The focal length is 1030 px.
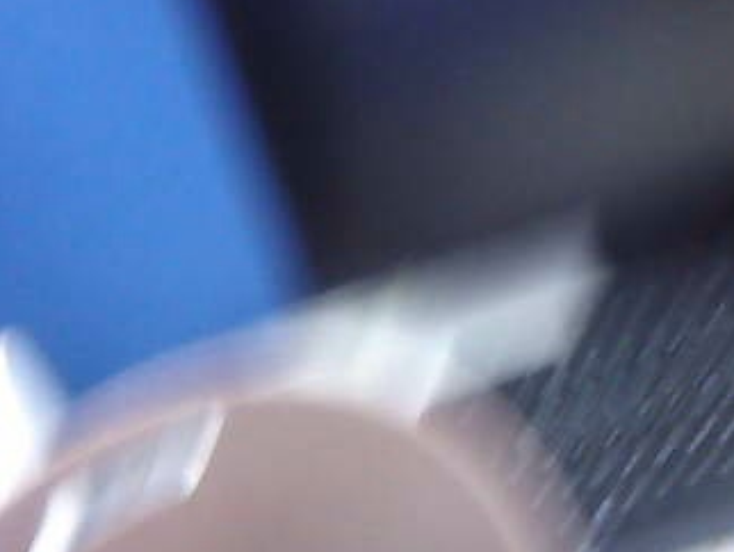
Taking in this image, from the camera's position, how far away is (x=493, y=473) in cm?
33.9

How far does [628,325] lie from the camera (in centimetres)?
60.5

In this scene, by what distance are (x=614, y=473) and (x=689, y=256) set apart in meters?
0.152

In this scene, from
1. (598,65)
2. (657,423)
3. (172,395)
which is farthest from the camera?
(657,423)

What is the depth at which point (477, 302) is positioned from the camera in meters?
0.683

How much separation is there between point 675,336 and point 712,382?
0.035 m

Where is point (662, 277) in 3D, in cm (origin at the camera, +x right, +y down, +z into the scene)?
(17.9, 0.1, 62.0)

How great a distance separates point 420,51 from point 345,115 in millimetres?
44

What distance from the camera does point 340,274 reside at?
52.6cm

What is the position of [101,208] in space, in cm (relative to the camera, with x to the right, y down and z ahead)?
(-16.1, -4.1, 63.5)

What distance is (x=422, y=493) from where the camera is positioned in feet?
1.199

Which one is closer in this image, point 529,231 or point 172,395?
point 172,395

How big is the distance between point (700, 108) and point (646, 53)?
5.2 centimetres

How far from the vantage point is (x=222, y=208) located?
0.653 m

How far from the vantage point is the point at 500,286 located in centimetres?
68.8

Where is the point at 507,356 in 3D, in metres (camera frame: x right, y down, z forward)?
(0.084, 0.048, 0.617)

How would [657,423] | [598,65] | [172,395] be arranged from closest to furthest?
[172,395]
[598,65]
[657,423]

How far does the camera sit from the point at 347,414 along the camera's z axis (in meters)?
0.356

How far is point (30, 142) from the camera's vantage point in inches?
23.33

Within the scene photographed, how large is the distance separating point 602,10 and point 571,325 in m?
0.229

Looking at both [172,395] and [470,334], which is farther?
[470,334]

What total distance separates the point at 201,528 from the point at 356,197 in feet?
0.558

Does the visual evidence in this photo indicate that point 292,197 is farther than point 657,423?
No
